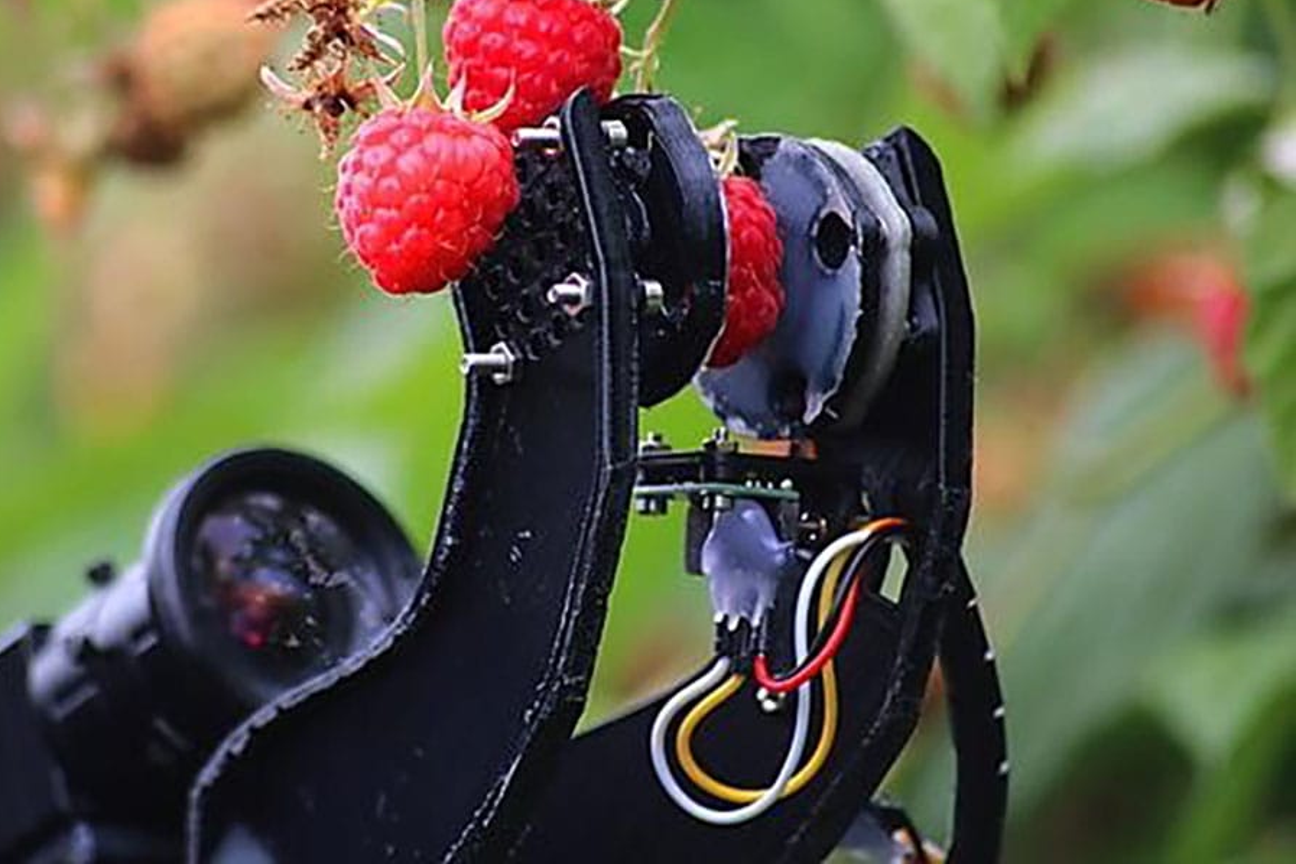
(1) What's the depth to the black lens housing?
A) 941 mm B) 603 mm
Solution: B) 603 mm
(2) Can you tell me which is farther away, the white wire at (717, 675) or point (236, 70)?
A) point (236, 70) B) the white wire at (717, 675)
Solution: A) point (236, 70)
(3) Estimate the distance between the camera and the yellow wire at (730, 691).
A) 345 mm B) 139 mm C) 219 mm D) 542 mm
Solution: D) 542 mm
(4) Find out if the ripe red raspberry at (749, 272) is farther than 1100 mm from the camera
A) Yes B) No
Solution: B) No
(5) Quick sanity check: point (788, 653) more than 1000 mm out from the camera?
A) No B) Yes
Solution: A) No
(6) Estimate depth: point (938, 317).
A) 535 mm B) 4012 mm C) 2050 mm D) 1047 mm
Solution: A) 535 mm
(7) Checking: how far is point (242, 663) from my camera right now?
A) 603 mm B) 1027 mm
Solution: A) 603 mm
